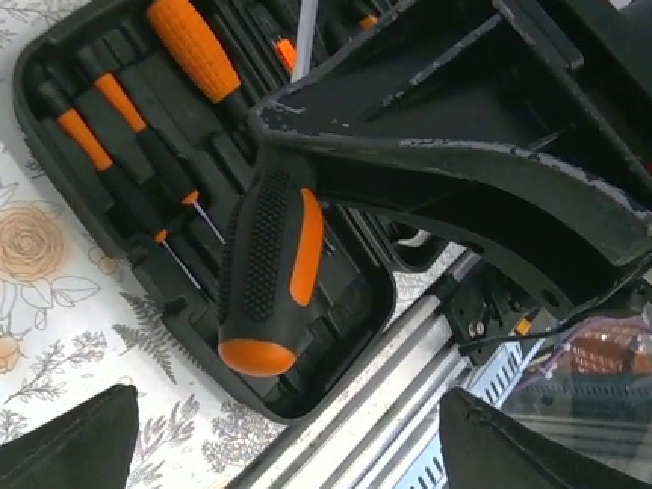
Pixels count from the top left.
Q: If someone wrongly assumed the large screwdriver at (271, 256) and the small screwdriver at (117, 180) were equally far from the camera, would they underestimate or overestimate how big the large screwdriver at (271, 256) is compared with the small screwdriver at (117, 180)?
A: overestimate
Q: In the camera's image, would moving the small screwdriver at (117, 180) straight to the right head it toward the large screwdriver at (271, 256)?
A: yes
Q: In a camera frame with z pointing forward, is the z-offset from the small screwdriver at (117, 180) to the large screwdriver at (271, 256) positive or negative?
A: negative
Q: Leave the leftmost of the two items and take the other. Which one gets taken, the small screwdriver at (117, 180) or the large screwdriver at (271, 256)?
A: the large screwdriver
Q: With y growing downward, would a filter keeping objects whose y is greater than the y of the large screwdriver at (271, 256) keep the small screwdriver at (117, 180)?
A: no
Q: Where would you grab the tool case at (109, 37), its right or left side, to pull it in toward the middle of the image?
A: right
